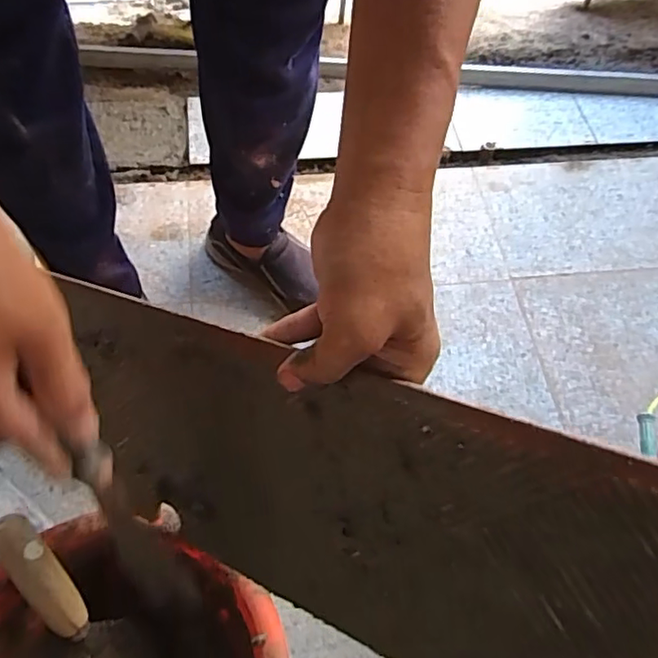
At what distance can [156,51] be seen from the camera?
1131 millimetres

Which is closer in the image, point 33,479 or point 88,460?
point 88,460

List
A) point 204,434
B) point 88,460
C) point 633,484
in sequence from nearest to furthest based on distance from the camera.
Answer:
point 633,484, point 88,460, point 204,434

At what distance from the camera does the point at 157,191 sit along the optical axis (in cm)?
92.9

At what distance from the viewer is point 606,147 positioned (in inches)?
43.82

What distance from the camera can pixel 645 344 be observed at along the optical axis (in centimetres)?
87.3

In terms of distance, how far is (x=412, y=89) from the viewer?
0.273 meters

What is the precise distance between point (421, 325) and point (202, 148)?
0.826m

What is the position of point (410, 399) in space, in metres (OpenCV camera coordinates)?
(0.042, 0.037, 0.297)

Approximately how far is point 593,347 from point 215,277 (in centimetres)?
56.9

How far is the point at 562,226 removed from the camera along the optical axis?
3.197 ft

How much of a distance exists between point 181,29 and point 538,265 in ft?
2.807

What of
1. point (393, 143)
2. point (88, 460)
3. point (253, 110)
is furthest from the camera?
point (253, 110)

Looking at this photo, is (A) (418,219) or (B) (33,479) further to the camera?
(B) (33,479)

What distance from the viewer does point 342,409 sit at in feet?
1.052

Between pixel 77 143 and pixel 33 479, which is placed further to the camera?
pixel 33 479

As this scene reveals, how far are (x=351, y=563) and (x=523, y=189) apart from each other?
84.0cm

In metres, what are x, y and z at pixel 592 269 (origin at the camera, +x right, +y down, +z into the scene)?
(0.420, -0.094, 0.936)

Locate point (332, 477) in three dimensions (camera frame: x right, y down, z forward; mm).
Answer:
(1, 87, 333)

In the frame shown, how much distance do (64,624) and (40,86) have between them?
18.24 inches

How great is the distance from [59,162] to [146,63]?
0.690 m

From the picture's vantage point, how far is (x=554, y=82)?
119.6cm

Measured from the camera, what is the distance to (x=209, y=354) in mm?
376
